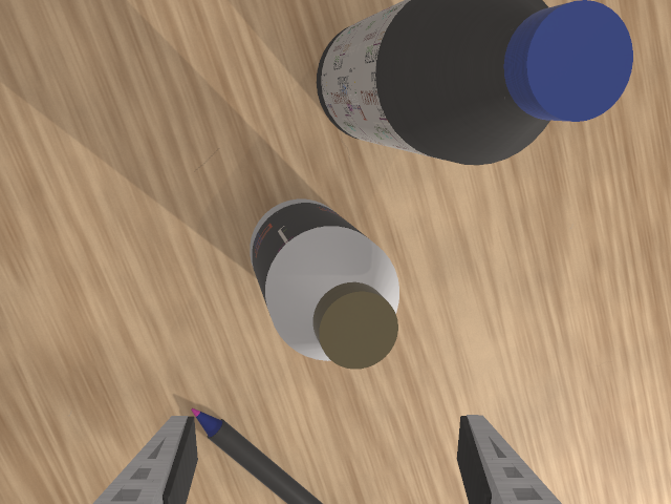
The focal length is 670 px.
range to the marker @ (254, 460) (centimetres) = 38.6
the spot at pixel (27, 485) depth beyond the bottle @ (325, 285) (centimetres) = 11.7
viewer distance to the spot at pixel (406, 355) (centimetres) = 40.6
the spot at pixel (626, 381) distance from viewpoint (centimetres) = 44.4
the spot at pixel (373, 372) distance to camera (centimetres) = 40.4
